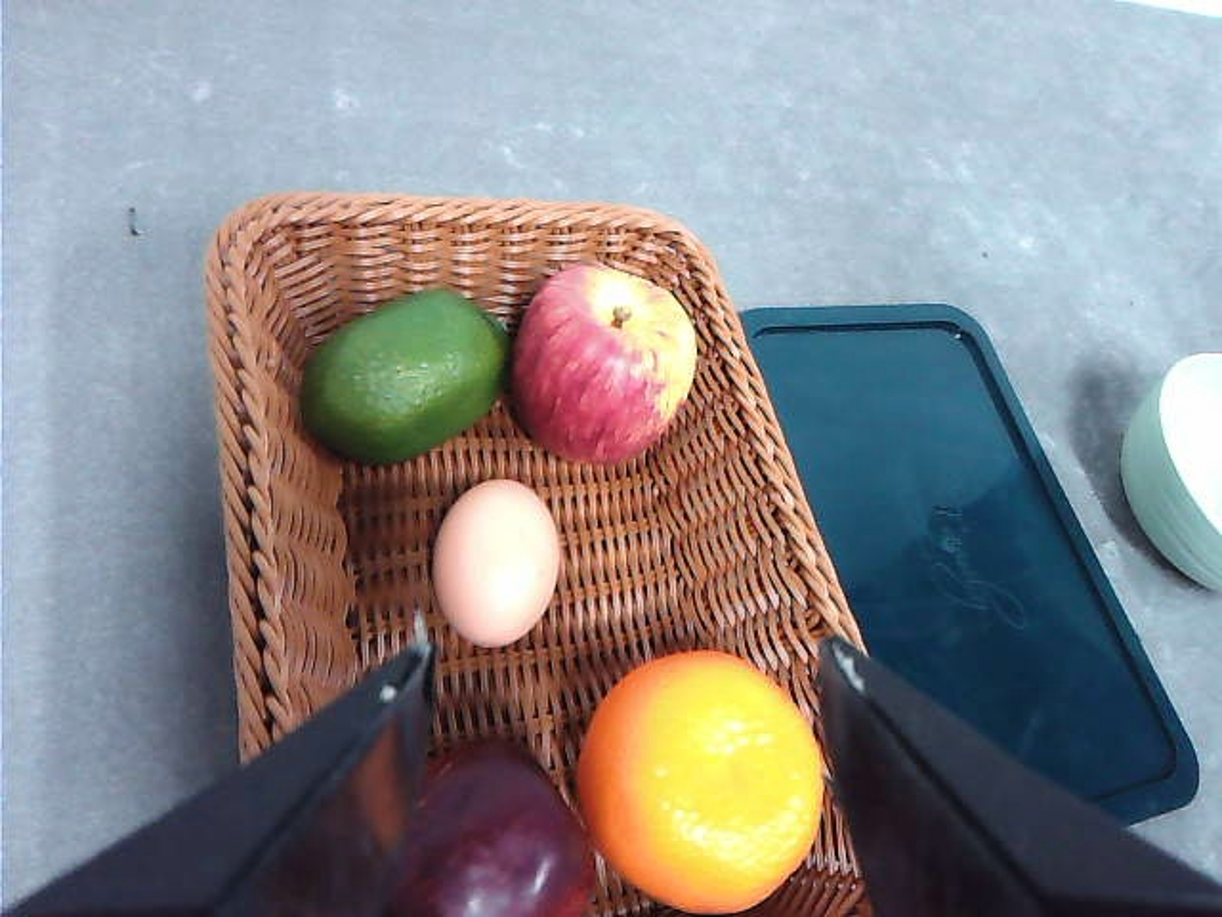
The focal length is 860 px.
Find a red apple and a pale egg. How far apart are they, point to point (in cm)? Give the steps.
Red apple: pixel (602, 363), depth ≈ 31.2 cm
Pale egg: pixel (497, 562), depth ≈ 29.4 cm
Offset across the image ≈ 7.8 cm
Depth offset = 31.2 - 29.4 = 1.8 cm
Total distance = sqrt(offset across the image^2 + depth offset^2) = sqrt(7.8^2 + 1.8^2) = 8.0 cm
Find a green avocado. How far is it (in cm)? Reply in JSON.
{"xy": [403, 375], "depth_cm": 30.2}
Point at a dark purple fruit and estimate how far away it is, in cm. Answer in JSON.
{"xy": [501, 841], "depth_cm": 23.2}
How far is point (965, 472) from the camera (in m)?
0.45
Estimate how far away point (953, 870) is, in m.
0.08
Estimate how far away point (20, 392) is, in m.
0.32
